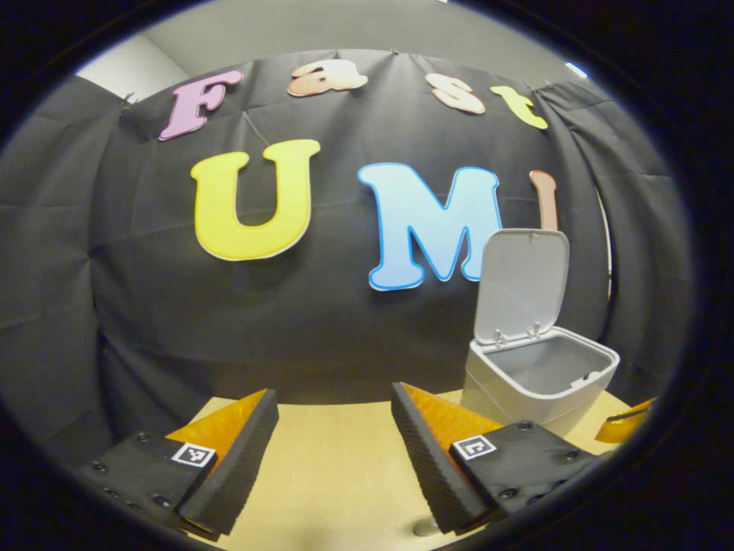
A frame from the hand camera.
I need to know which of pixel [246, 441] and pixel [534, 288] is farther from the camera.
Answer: Pixel [534, 288].
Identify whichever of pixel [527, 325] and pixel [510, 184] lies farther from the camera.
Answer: Pixel [510, 184].
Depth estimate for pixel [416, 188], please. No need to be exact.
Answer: 22 in.
